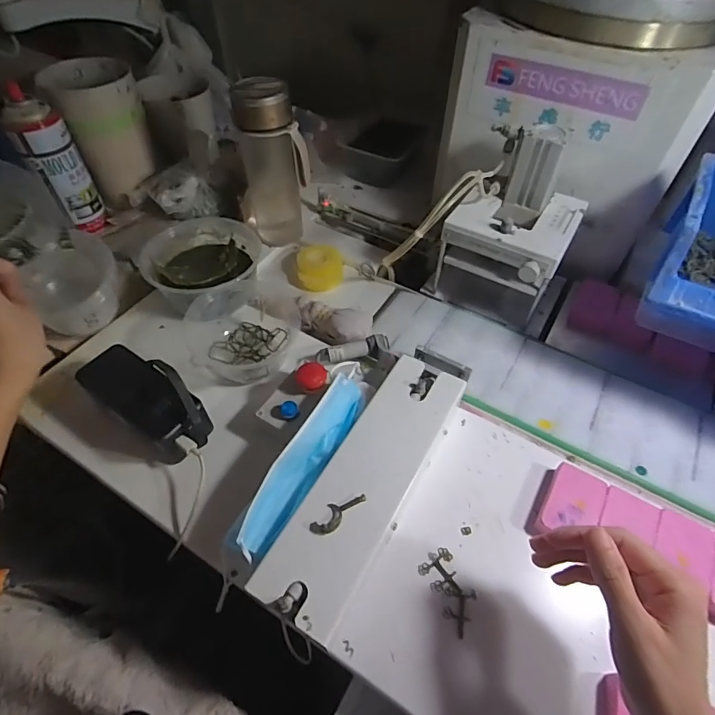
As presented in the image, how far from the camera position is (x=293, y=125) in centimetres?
51.8

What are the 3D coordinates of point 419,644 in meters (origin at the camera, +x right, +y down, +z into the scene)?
(0.047, 0.220, 0.335)

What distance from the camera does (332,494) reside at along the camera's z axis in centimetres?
36.1

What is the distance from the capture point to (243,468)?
0.423m

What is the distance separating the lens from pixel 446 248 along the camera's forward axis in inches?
20.15

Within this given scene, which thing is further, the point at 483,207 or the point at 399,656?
the point at 483,207

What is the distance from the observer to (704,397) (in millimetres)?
475

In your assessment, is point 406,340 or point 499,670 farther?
point 406,340

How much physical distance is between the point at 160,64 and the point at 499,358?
0.752 meters

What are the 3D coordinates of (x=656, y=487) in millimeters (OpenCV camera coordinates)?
(280, 122, 409)

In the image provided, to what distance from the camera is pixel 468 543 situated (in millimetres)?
381

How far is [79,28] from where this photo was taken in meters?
1.089

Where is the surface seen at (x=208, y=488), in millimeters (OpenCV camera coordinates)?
(-137, 121, 404)

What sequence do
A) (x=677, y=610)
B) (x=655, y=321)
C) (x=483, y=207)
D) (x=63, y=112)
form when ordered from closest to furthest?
(x=677, y=610) → (x=655, y=321) → (x=483, y=207) → (x=63, y=112)

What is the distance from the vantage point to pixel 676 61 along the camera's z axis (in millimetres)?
418

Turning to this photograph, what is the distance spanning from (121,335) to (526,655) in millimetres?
517

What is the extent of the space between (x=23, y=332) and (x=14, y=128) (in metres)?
0.333

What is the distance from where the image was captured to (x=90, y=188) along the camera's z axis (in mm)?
609

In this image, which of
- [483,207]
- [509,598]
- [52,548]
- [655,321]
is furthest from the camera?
[52,548]

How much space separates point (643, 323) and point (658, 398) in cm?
11.2

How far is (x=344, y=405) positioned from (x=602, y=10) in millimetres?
465

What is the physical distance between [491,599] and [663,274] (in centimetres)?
30.6

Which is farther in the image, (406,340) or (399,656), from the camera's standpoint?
(406,340)
